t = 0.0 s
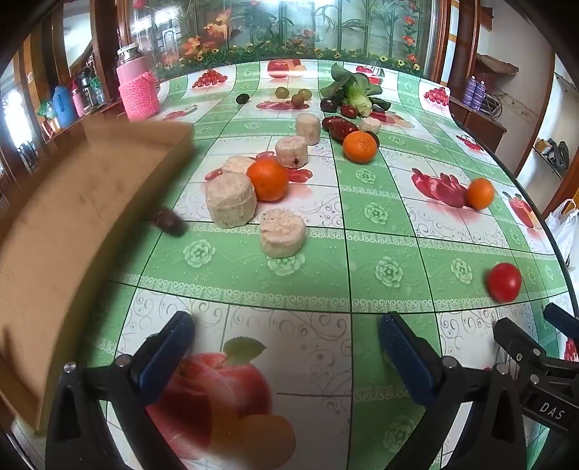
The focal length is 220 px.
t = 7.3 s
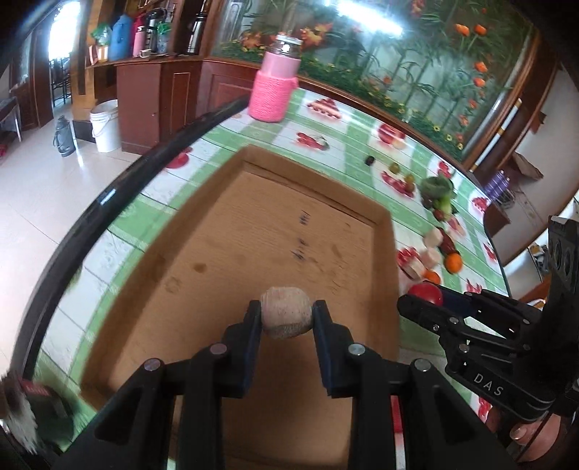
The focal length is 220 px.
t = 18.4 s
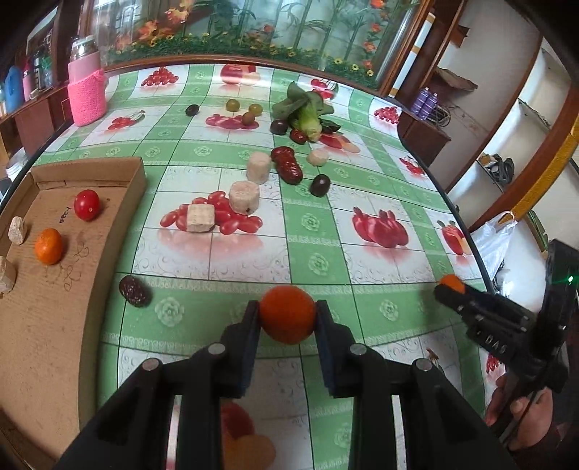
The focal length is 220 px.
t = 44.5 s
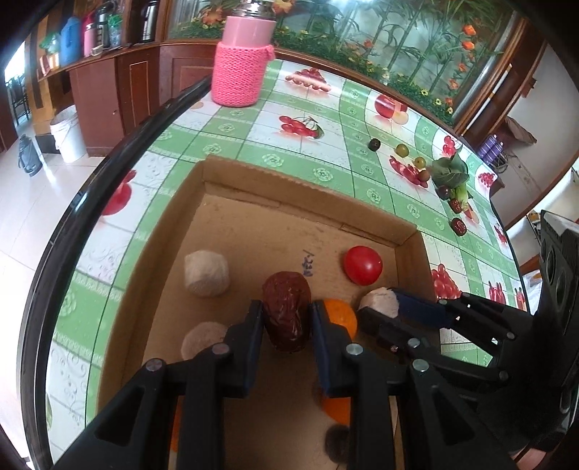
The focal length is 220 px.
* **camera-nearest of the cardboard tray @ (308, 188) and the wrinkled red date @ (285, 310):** wrinkled red date
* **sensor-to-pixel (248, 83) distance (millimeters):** 241
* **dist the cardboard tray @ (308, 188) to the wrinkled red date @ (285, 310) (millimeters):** 99
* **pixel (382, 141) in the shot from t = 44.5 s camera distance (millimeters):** 347
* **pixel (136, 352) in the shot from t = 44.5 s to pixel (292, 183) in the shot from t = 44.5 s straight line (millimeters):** 160
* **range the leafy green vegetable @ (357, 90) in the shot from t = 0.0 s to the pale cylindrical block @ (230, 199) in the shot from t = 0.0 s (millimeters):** 304
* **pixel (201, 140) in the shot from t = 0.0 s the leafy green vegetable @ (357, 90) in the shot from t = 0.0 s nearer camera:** pixel (201, 140) in the shot from t = 0.0 s
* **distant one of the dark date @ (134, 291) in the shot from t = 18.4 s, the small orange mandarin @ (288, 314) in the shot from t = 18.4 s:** dark date
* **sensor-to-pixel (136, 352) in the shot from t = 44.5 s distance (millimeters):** 101
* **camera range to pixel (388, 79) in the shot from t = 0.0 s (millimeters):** 363
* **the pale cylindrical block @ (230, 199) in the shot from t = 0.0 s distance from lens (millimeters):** 132
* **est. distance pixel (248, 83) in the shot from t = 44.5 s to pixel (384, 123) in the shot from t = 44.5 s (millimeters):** 303
